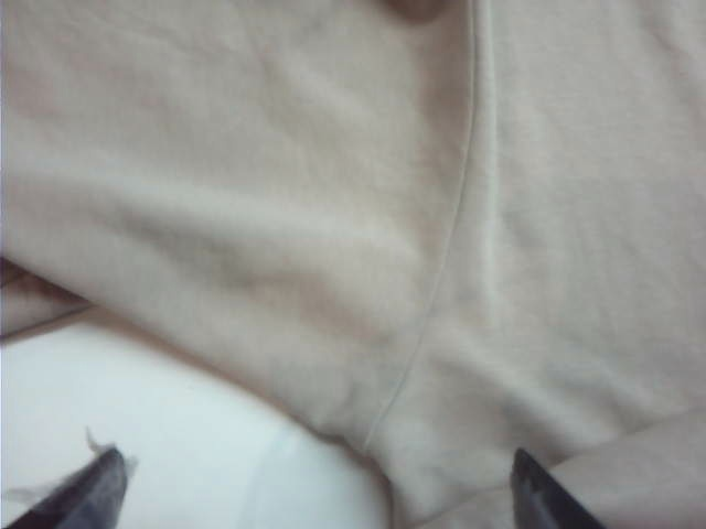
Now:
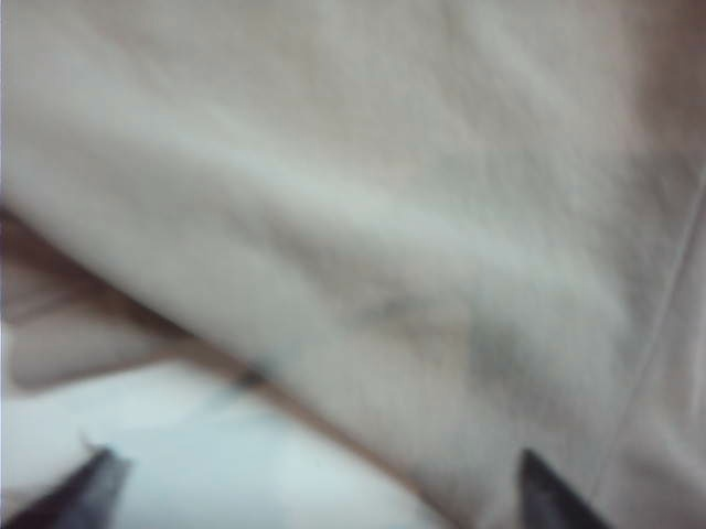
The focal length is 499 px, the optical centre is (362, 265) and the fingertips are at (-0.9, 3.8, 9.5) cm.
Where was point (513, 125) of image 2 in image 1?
[324, 133]
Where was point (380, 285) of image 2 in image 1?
[213, 252]
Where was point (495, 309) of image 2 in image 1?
[306, 260]
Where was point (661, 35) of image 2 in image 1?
[437, 54]
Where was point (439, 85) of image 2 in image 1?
[263, 113]
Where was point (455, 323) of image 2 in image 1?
[275, 273]
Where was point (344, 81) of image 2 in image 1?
[190, 119]
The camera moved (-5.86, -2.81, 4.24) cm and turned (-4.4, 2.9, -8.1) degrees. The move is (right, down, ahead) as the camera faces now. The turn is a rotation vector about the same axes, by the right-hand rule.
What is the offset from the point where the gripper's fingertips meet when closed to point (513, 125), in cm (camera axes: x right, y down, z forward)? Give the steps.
Same point in image 1: (324, 133)
Lens distortion: small
With the camera's turn undone = (324, 133) rotated by (4.4, -2.9, 8.1) degrees = (320, 85)
Shift in x = 320 - 513 = -193 px
Pixels from centre = 320 - 362 = -42 px
Depth = (focal length · move right - pixels from centre · move ahead) / shift = (499 · (-5.86) - (-42) · 4.24) / (-193) = (-2924.14 - (-178.08)) / (-193) = -2746.06 / (-193) = 14.2 cm
Right of the camera = (x - centre x) · depth / focal length = (513 - 362) · 14.2 / 499 = 4.3 cm
Down from the camera = (y - centre y) · depth / focal length = (125 - 265) · 14.2 / 499 = -4.0 cm
Offset = (right, down, depth) - fingertips = (4.3, -4.0, 14.2) - (-0.9, 3.8, 9.5) = (5.2, -7.8, 4.7) cm
If I closed now, would that point be between the fingertips? no
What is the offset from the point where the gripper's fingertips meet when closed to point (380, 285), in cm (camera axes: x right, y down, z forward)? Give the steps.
Same point in image 1: (213, 252)
Lens distortion: small
With the camera's turn undone = (213, 252) rotated by (4.4, -2.9, 8.1) degrees = (190, 190)
Shift in x = 190 - 380 = -190 px
Pixels from centre = 190 - 362 = -172 px
Depth = (focal length · move right - pixels from centre · move ahead) / shift = (499 · (-5.86) - (-172) · 4.24) / (-190) = (-2924.14 - (-729.28)) / (-190) = -2194.86 / (-190) = 11.6 cm
Right of the camera = (x - centre x) · depth / focal length = (380 - 362) · 11.6 / 499 = 0.4 cm
Down from the camera = (y - centre y) · depth / focal length = (285 - 265) · 11.6 / 499 = 0.5 cm
Offset = (right, down, depth) - fingertips = (0.4, 0.5, 11.6) - (-0.9, 3.8, 9.5) = (1.3, -3.3, 2.1) cm
If I closed now, would that point be between the fingertips? no
